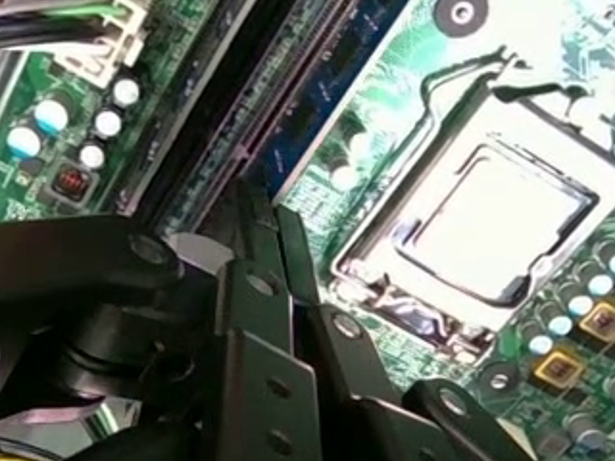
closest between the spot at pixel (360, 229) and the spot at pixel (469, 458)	The spot at pixel (469, 458)
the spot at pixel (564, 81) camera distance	19 centimetres
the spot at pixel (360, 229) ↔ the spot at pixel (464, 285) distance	3 centimetres
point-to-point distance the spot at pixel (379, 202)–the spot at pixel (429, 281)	3 centimetres
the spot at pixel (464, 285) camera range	21 centimetres
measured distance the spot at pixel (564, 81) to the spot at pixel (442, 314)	7 centimetres
